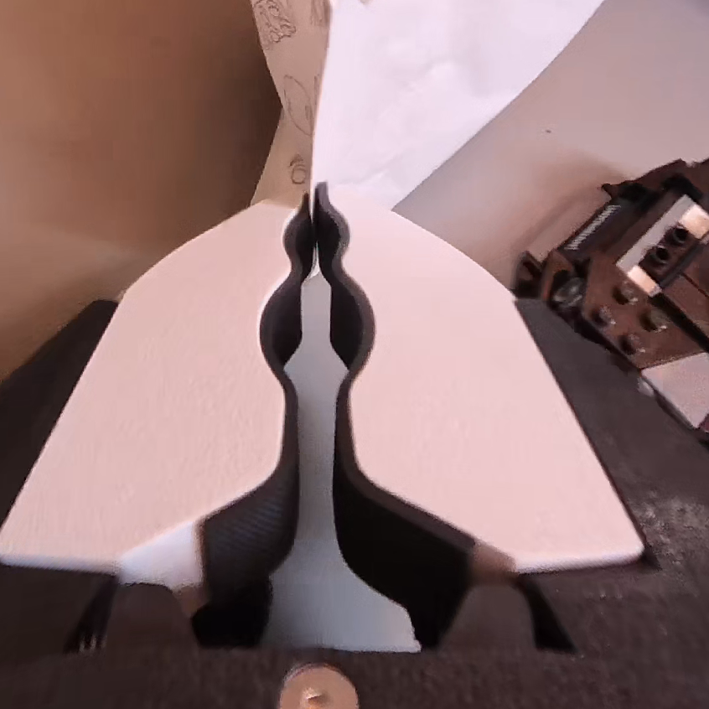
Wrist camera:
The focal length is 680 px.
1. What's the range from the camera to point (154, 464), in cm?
About 7.5 cm.
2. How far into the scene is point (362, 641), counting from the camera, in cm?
About 15.5 cm.
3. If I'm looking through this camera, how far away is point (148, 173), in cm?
About 16.8 cm.
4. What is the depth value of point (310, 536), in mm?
About 157 mm.
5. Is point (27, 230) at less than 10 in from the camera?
Yes.
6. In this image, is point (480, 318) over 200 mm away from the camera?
No.
